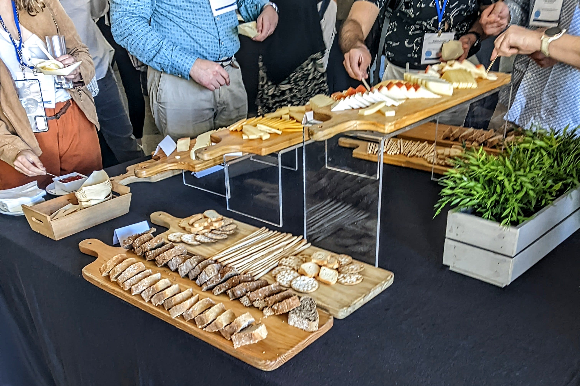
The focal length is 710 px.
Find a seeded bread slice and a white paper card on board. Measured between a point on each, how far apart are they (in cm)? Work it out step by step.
Seeded bread slice: pixel (282, 306), depth ≈ 141.9 cm
White paper card on board: pixel (129, 231), depth ≈ 174.4 cm
Gap in the image plane ≈ 40.0 cm
Depth gap = 174.4 − 141.9 = 32.5 cm
Total distance = √(gap in the image plane² + depth gap²) = √(40.0² + 32.5²) = 51.5 cm
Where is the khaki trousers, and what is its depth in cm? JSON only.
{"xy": [195, 103], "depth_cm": 254.9}
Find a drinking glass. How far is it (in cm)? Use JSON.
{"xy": [55, 52], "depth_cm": 204.8}
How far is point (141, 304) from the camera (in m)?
1.49
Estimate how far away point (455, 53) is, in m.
2.24
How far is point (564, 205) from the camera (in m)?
1.59
